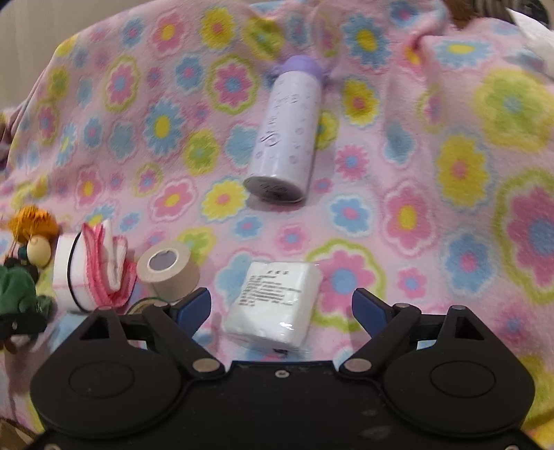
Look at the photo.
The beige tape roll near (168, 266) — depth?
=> The beige tape roll near (168, 266) has a depth from the camera of 18.3 centimetres.
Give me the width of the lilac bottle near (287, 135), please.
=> The physical width of the lilac bottle near (287, 135) comes out to 5.8 centimetres.
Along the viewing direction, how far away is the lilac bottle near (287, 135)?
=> The lilac bottle near (287, 135) has a depth from the camera of 23.7 centimetres.
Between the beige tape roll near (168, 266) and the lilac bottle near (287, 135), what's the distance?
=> From the beige tape roll near (168, 266) to the lilac bottle near (287, 135) it is 15.9 centimetres.
